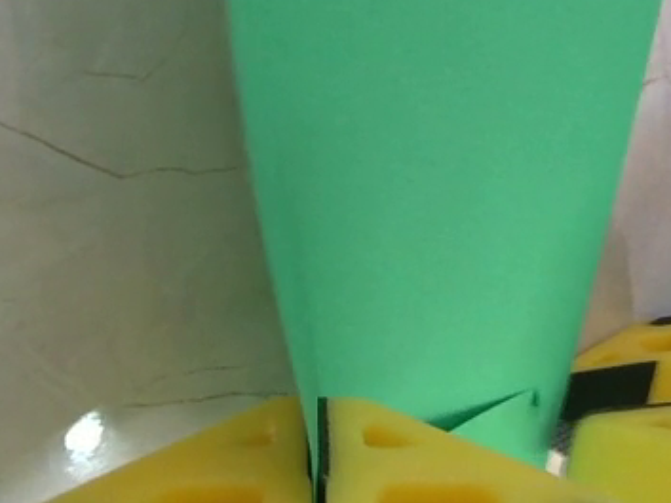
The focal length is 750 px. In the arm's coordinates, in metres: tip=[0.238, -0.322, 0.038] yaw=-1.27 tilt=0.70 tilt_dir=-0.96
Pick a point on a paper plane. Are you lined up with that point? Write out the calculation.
Paper plane: at (447, 78)
Where the gripper would land if lowered vertically: (232, 372)
Gap right in the image ≈ 0.044 m
Gap up in the image ≈ 0.039 m
Image right, in the arm's axes = (cos(yaw), sin(yaw)) = (cos(-1.27), sin(-1.27)) = (0.296, -0.955)
Image up, in the arm's axes = (-sin(yaw), cos(yaw)) = (0.955, 0.296)
Move = gap right · image right + gap up · image up = 0.044 · (0.296, -0.955) + 0.039 · (0.955, 0.296) = (0.050, -0.030) m
Goal = tip + move = (0.238, -0.322) + (0.050, -0.030) = (0.288, -0.352) m
Distance to move = √(0.050² + (-0.030)²) = 0.058 m
Lined up (within 0.02 m)? 0.058 ≥ 0.02, so no
